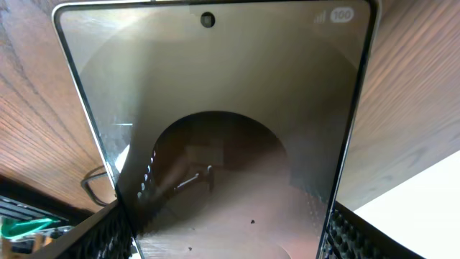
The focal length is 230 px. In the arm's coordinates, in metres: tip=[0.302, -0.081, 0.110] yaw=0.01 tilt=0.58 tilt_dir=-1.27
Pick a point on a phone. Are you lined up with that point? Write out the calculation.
Phone: pixel (219, 81)
Spot straight below the gripper: (229, 212)
Error right in the image ≈ 0.001 m
Error up in the image ≈ 0.050 m
Image right, in the arm's axes = (cos(yaw), sin(yaw)) = (cos(0.01), sin(0.01)) = (1.000, 0.010)
Image up, in the arm's axes = (-sin(yaw), cos(yaw)) = (-0.010, 1.000)
Move = error right × image right + error up × image up = 0.001 × (1.000, 0.010) + 0.050 × (-0.010, 1.000) = (0.001, 0.050) m
Target = tip + move = (0.302, -0.081) + (0.001, 0.050) = (0.303, -0.031) m
Distance to move = √(0.001² + 0.050²) = 0.050 m
Lined up (within 0.02 m)? 0.050 ≥ 0.02, so no
